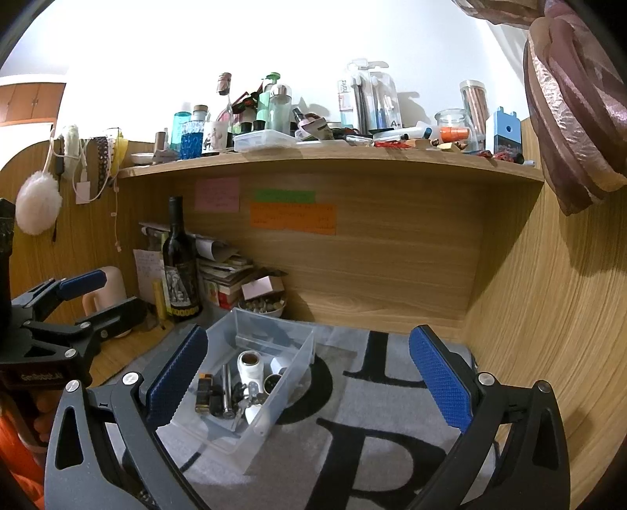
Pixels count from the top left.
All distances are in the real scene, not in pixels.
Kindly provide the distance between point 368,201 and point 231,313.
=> About 0.343 metres apart.
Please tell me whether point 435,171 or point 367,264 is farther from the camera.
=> Point 367,264 is further away.
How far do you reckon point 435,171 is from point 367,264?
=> It comes to 0.257 metres.
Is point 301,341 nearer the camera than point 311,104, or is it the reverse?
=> point 301,341
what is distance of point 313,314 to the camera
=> About 0.574 metres from the camera.
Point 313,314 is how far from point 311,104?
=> I'd say 0.491 metres.
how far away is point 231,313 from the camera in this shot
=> About 0.421 metres from the camera.
